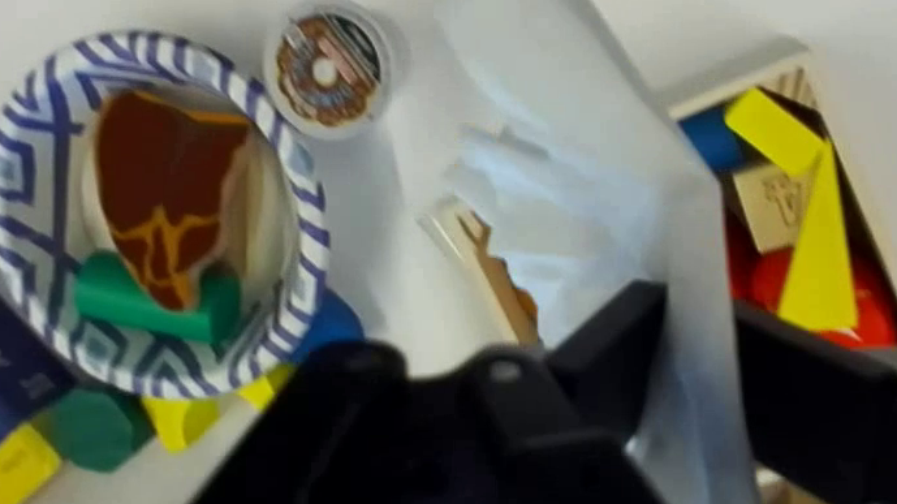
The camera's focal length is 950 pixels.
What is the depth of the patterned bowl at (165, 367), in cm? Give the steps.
True span ≈ 14.8 cm
Edge pixels: (52, 54), (256, 378)
Span in pixels = √((256 − 52)² + (378 − 54)²) = 383 px
Distance = focal length × true span ÷ span in pixels = 950 × 14.8 ÷ 383 = 36.7 cm
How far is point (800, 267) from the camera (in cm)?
29.8
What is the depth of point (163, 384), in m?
0.388
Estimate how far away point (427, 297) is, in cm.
39.9
